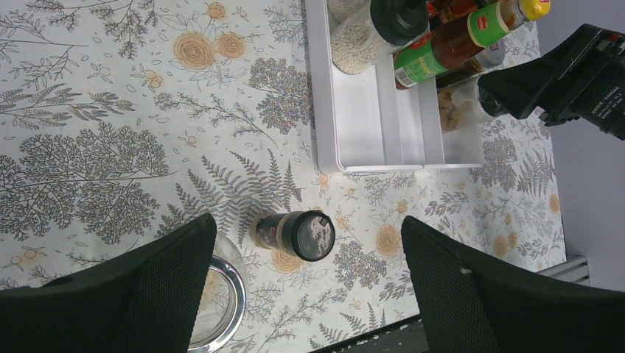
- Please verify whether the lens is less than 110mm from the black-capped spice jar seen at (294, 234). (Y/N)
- N
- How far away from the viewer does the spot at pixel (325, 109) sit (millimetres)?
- It's about 363mm away.
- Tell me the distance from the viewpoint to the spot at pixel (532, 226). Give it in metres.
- It's about 0.608m away.
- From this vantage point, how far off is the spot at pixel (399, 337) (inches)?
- Looks like 16.5in.
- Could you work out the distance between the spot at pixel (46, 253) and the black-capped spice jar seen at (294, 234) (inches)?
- They're about 7.9in apart.
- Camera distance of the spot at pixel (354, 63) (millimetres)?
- That's 390mm.
